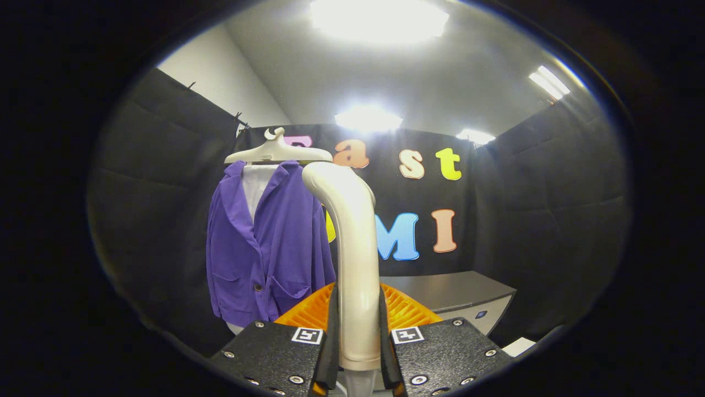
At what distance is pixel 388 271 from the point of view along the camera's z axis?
91.6 cm

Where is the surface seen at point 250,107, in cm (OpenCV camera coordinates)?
(-144.2, -150.7, 176.0)

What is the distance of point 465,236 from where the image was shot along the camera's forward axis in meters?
0.97

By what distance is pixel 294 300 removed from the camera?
0.37 m

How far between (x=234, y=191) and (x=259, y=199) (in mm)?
92

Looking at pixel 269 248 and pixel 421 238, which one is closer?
pixel 269 248

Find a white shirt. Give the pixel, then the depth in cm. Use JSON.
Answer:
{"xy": [256, 188], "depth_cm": 45.2}

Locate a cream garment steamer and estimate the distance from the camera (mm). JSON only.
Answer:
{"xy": [352, 237], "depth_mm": 130}

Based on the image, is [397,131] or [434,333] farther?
[397,131]

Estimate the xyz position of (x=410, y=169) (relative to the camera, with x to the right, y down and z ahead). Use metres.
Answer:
(0.319, -0.259, 1.061)

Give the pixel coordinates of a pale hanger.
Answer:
(278, 151)

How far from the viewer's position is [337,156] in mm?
1065

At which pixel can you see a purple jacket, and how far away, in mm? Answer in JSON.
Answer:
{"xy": [269, 248], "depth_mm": 391}

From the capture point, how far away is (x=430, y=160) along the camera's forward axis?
3.504 feet

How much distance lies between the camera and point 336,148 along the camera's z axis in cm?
107.5

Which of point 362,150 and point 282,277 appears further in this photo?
point 362,150

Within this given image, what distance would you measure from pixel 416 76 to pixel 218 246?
9.487 feet

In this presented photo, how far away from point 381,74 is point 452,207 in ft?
7.59

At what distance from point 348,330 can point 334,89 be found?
3139 millimetres

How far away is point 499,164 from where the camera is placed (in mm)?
820

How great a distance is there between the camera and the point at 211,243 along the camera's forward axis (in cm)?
38.3
